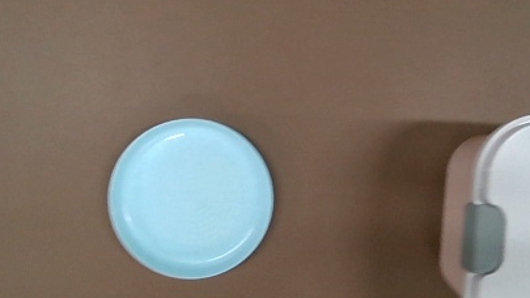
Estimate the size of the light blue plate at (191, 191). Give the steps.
Physical size ≈ 18.7 cm
Edge pixels: (109, 198), (272, 198)
Apparent size = 272 − 109 = 163 px
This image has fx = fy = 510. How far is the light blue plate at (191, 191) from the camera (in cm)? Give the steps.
Distance = focal length × physical size ÷ apparent size = 510 × 18.7 ÷ 163 = 58.5 cm
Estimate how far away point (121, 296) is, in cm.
60.0
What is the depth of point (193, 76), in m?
0.59
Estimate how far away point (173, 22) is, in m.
0.58
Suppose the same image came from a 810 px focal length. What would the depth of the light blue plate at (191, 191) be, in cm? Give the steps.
Distance = focal length × physical size ÷ apparent size = 810 × 18.7 ÷ 163 = 92.9 cm
